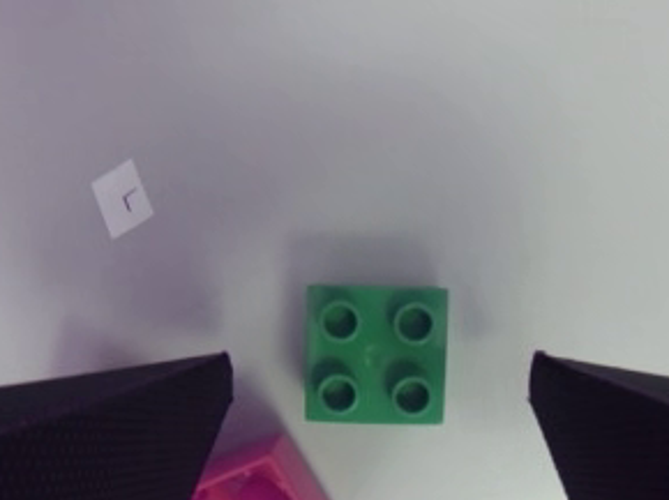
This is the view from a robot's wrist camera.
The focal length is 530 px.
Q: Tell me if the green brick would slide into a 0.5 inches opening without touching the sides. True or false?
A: False
